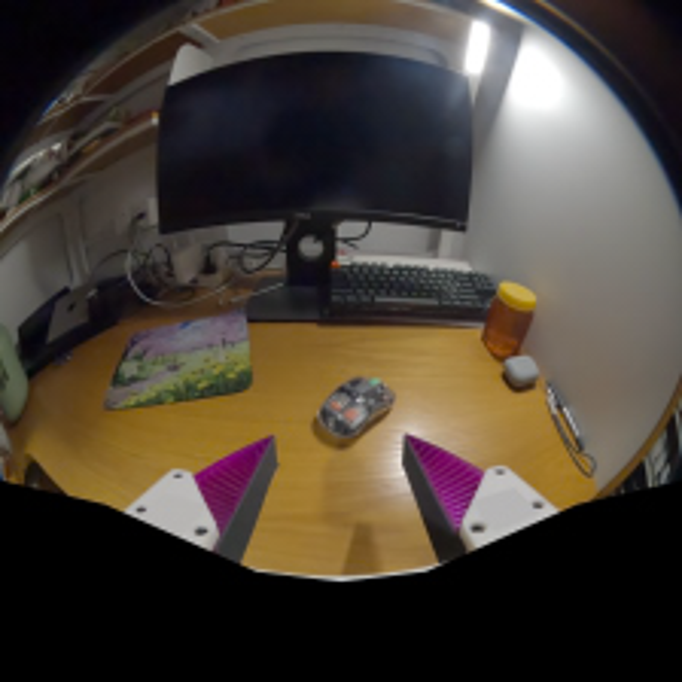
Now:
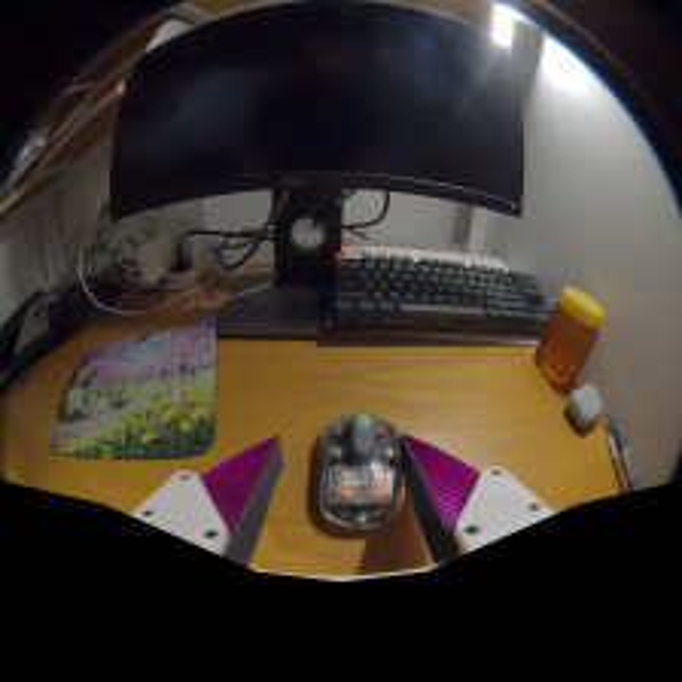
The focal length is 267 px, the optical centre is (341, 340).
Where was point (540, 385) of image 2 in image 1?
[484, 355]
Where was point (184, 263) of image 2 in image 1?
[211, 267]
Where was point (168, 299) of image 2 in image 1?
[200, 296]
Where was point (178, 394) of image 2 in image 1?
[223, 357]
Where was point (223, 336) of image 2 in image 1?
[251, 320]
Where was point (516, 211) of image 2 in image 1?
[461, 228]
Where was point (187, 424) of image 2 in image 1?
[232, 374]
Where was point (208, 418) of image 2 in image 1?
[247, 370]
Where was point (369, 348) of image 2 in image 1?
[354, 328]
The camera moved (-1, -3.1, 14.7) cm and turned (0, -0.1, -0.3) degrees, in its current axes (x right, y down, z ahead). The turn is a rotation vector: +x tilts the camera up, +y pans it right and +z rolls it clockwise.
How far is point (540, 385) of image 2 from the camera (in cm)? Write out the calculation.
In image 1: (484, 355)
Lens distortion: too large to triangulate
Depth ≈ 26.6 cm
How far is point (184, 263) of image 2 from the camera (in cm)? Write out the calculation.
In image 1: (211, 267)
Lens distortion: too large to triangulate
Depth ≈ 44.6 cm
